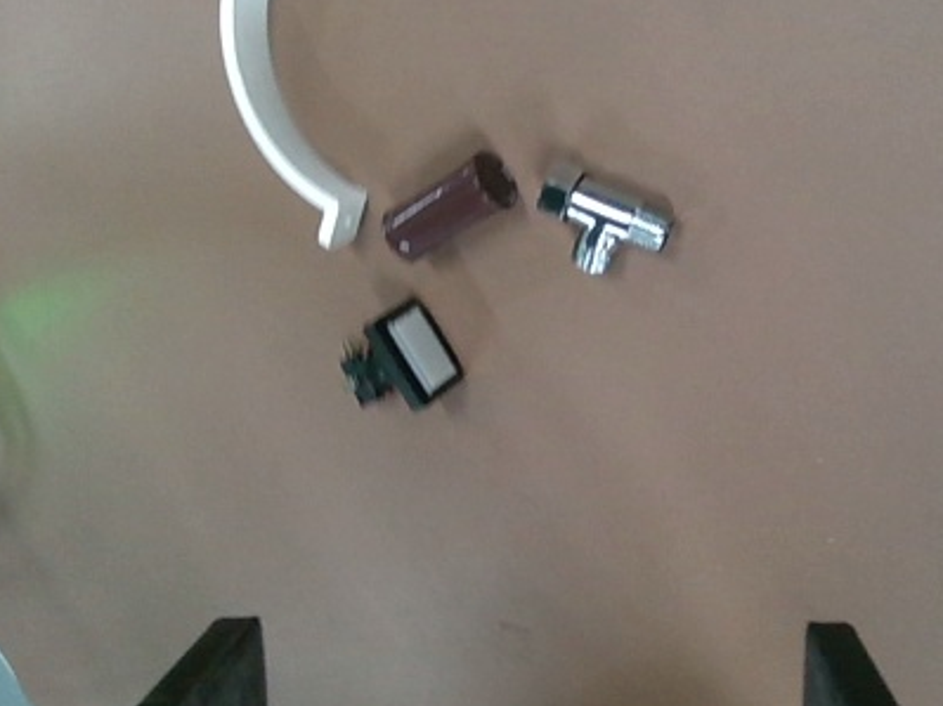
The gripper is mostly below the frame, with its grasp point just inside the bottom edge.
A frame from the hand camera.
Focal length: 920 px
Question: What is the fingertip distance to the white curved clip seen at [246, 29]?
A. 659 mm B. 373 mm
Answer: B. 373 mm

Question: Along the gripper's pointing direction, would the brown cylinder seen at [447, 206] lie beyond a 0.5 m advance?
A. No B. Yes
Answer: A. No

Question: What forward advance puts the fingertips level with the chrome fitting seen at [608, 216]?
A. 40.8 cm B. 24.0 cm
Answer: B. 24.0 cm

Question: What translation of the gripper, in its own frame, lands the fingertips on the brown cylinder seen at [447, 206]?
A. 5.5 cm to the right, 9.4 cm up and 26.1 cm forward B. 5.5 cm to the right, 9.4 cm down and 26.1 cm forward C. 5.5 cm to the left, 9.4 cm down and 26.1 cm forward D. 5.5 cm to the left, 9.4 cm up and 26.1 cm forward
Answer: D. 5.5 cm to the left, 9.4 cm up and 26.1 cm forward

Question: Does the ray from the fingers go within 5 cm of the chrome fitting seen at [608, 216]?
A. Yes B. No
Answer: B. No

